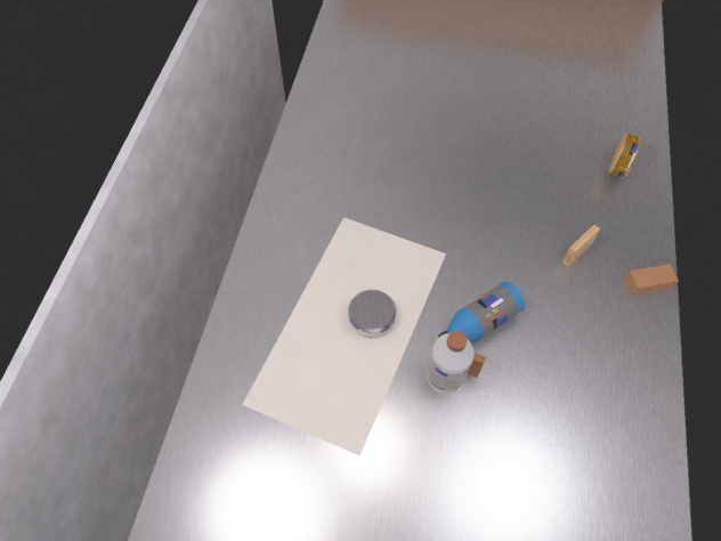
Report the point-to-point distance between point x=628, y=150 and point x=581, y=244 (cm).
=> 24.0 cm.
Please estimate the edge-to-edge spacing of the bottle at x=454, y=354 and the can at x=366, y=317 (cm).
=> 9.2 cm.
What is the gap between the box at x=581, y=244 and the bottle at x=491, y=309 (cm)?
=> 14.3 cm.
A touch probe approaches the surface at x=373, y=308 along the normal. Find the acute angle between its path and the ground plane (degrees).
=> 90°.
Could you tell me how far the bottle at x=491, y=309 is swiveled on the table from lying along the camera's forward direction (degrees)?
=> 56°.
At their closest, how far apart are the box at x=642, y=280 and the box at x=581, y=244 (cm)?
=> 8.7 cm.
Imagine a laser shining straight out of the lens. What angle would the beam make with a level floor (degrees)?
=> 60°.
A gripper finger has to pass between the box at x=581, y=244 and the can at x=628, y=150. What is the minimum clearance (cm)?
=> 16.0 cm.
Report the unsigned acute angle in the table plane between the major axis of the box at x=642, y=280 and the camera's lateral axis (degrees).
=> 10°.
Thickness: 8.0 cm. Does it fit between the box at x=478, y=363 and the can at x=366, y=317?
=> Yes.
